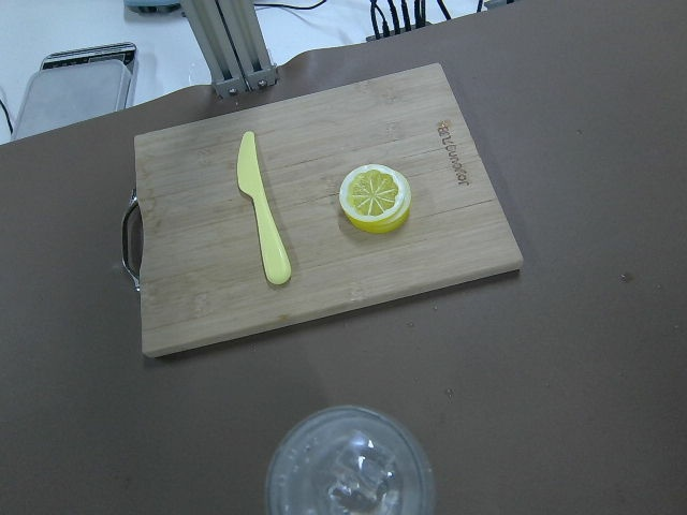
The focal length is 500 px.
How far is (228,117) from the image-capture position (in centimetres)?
51.7

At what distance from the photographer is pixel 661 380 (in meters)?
0.379

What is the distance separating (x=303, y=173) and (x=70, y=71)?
452mm

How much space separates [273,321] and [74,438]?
0.615ft

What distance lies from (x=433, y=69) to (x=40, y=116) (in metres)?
0.521

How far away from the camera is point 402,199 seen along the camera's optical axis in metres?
0.429

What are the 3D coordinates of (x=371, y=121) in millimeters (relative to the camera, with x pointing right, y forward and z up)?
(27, 495, 134)

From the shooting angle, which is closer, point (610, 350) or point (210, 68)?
point (610, 350)

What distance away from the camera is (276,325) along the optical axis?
42.0 centimetres

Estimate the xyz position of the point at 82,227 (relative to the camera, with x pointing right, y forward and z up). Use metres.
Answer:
(-0.262, 0.495, 0.028)

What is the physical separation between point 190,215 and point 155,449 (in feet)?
0.678

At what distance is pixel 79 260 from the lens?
1.573ft

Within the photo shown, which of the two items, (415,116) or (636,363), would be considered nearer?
(636,363)

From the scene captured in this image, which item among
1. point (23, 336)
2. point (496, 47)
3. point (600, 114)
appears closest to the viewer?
point (23, 336)

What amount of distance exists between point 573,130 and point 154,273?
0.421 meters

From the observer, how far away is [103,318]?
1.477 ft

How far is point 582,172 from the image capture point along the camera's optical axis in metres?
0.464

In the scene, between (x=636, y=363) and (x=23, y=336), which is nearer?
(x=636, y=363)

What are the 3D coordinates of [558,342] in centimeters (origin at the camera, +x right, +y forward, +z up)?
(17.2, 39.9, -7.0)

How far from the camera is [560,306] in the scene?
41.2 cm

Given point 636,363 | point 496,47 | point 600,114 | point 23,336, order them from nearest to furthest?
point 636,363 → point 23,336 → point 600,114 → point 496,47

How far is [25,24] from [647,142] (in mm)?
926

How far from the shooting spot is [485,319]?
16.29 inches
